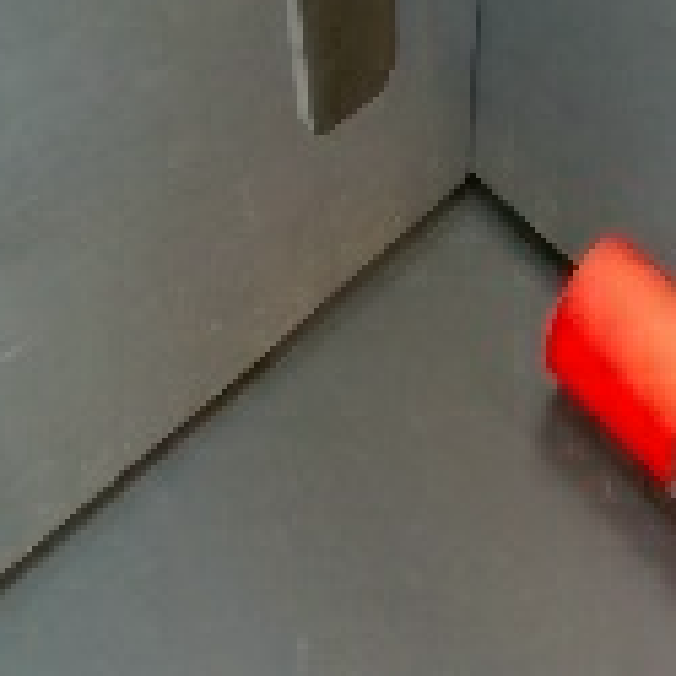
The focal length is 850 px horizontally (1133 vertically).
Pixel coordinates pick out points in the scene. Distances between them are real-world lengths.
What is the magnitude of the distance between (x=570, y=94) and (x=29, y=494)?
257 mm

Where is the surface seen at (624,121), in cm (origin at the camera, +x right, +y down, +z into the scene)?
(12.5, -7.1, 36.2)

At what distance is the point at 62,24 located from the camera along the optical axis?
0.332 metres

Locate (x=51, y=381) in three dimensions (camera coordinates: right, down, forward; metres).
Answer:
(-0.105, 0.013, 0.330)

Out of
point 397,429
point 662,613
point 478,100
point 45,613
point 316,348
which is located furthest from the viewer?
point 478,100

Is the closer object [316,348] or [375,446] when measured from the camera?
[375,446]

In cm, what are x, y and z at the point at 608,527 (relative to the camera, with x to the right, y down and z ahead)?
(10.4, 5.5, 31.5)

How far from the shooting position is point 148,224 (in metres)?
0.344

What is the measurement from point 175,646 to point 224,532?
0.124 ft

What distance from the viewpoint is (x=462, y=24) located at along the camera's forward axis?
406mm

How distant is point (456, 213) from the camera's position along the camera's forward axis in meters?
0.407

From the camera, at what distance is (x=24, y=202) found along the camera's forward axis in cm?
32.7

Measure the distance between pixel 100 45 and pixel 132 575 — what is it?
15.0 centimetres

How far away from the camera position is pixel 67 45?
0.333m

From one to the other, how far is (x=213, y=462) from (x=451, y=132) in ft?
0.529

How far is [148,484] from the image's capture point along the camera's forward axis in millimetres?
346

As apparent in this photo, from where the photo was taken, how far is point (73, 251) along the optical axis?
1.093 feet

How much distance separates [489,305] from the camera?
377mm

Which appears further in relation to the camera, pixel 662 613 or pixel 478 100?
pixel 478 100

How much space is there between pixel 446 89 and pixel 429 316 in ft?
0.277

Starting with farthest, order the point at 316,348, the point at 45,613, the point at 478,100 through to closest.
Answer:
1. the point at 478,100
2. the point at 316,348
3. the point at 45,613

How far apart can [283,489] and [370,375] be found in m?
0.054

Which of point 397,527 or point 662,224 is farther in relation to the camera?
point 662,224
